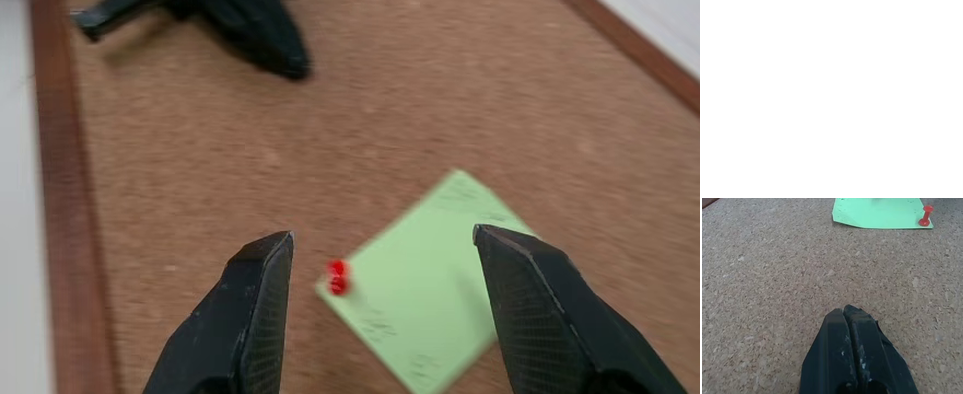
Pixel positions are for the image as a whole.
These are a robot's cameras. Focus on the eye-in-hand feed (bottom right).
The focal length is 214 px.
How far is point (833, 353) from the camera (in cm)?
6.4
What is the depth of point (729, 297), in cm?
12.0
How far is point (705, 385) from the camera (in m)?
0.09
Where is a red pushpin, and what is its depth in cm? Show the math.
Pixel: (925, 215)
Edge pixels: (923, 225), (928, 205)
Size in the image = sqrt((928 - 923)^2 + (225 - 205)^2) = 21 px
True size ≈ 1.4 cm
Distance from the camera = focal length * true size / size in the image = 214 * 1.4 / 21 = 14.3 cm
